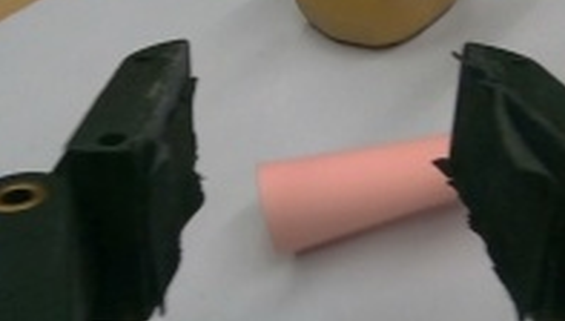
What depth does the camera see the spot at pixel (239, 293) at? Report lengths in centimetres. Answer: Somewhere near 20.2 centimetres.
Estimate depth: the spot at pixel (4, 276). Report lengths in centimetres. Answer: Approximately 6.4 centimetres.
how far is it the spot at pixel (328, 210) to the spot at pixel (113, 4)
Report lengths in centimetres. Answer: I'd say 22.8 centimetres.
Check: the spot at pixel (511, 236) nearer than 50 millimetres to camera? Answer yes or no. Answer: no
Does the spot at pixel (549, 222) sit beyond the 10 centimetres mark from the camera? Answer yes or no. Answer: no
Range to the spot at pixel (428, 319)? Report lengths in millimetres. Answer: Roughly 185 millimetres from the viewpoint.
